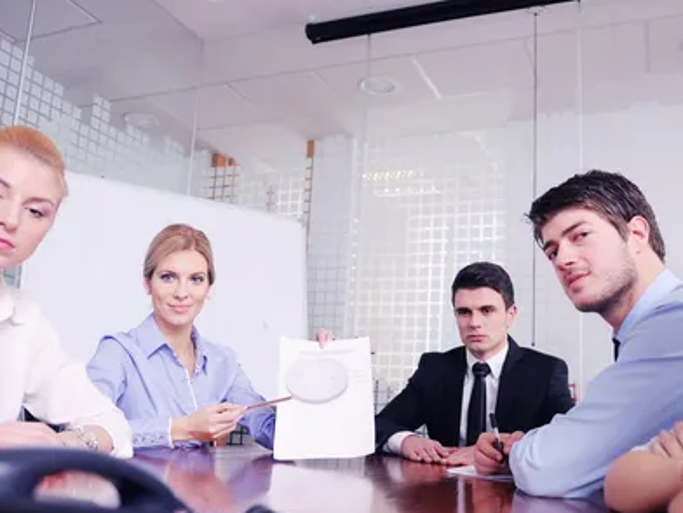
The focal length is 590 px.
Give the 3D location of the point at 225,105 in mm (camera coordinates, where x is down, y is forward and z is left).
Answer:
(-1158, 4664, 893)

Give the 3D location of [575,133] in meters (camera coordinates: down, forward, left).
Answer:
(-0.88, 4.29, -1.68)

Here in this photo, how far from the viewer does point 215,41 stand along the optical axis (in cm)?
419

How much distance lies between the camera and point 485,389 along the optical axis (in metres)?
2.80

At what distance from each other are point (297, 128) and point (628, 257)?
352 cm

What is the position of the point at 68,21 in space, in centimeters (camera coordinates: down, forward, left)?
(-126, 331, 148)

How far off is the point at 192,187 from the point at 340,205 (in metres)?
1.15

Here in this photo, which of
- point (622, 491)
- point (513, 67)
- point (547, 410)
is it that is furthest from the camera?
point (513, 67)

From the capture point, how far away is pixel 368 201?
4.63 metres

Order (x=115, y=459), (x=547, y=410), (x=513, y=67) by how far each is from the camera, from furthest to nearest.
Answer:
(x=513, y=67), (x=547, y=410), (x=115, y=459)

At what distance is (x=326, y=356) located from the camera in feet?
6.01

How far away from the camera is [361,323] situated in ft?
14.5

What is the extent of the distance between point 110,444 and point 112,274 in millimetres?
1829

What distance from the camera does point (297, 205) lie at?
14.9 feet

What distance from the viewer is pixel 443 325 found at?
4.33 m

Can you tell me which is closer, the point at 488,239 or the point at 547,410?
the point at 547,410

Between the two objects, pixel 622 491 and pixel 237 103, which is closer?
pixel 622 491

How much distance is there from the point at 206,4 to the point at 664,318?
335 centimetres

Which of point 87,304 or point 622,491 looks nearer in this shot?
point 622,491

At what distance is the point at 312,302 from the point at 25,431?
362 centimetres

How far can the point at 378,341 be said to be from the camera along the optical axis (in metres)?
4.42

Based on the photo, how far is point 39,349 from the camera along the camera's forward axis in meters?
1.48

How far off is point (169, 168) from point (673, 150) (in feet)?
11.3
